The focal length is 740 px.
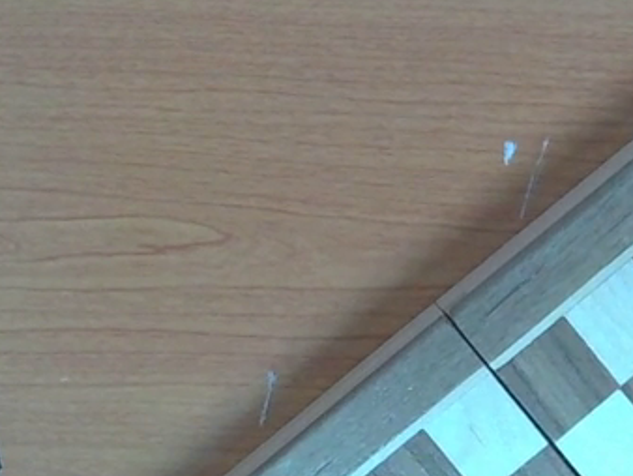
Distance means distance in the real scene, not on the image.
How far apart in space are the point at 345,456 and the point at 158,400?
0.071 meters

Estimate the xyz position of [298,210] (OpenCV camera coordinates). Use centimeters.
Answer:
(-0.6, -1.0, 26.0)

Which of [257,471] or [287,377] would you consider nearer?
[257,471]

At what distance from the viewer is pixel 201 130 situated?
0.258 meters

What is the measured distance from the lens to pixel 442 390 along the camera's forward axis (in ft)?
0.782

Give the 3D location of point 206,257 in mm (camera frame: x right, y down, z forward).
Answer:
(-39, 7, 261)

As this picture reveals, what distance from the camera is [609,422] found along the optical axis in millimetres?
239

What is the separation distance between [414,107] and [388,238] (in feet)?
0.155

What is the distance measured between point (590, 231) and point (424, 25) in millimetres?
91

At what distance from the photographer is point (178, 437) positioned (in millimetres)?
265

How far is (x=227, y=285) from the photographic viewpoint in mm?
262

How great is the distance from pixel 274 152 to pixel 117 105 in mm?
58

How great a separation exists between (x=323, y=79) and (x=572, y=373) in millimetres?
130

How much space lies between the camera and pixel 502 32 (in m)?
0.256

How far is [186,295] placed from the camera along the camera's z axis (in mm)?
262

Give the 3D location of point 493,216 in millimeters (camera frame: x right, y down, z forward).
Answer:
(63, -8, 260)

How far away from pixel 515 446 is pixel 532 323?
0.134 ft

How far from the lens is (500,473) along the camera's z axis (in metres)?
0.240

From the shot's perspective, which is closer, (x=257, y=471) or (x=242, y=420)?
(x=257, y=471)

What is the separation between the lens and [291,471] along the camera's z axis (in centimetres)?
24.0
